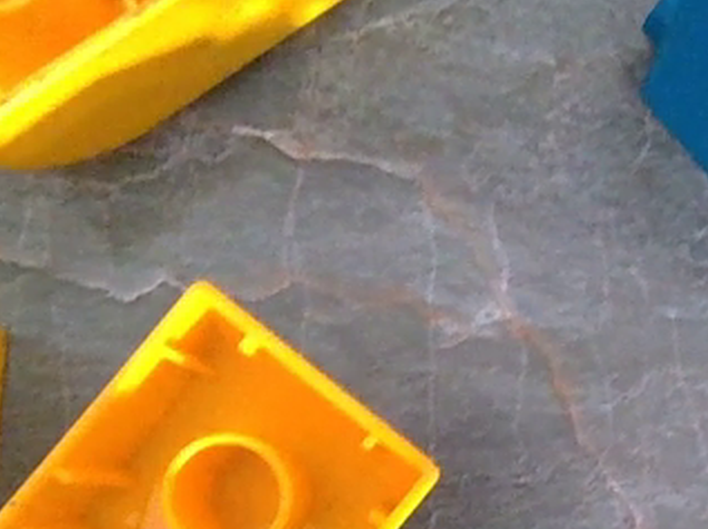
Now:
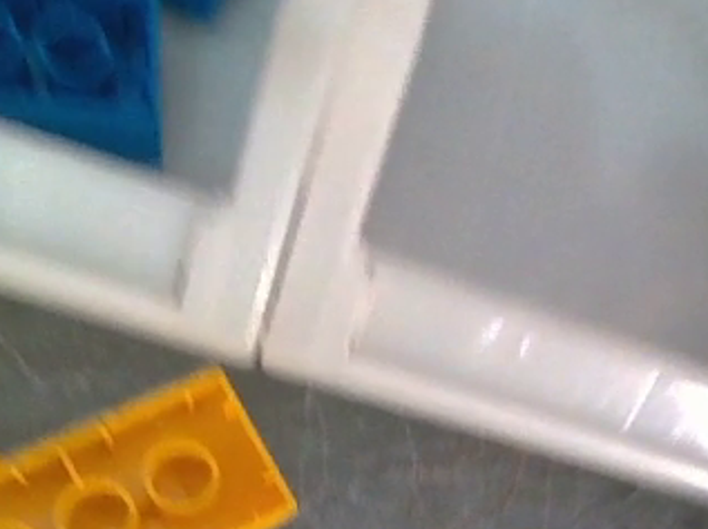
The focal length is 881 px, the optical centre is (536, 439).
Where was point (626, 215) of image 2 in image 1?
out of view
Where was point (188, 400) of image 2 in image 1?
out of view
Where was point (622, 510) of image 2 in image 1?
out of view
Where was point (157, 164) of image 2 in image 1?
out of view
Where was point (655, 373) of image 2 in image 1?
out of view
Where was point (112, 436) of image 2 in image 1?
out of view
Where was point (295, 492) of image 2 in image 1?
out of view
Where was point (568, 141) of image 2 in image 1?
out of view
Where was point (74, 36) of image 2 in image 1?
out of view
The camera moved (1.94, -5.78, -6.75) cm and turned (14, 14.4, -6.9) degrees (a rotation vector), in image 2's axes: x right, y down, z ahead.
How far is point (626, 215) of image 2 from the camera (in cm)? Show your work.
Same point in image 1: out of view, so can't triangulate
Depth ≈ 23.9 cm
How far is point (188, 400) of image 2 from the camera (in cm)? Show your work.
Same point in image 1: out of view, so can't triangulate
Depth ≈ 16.8 cm
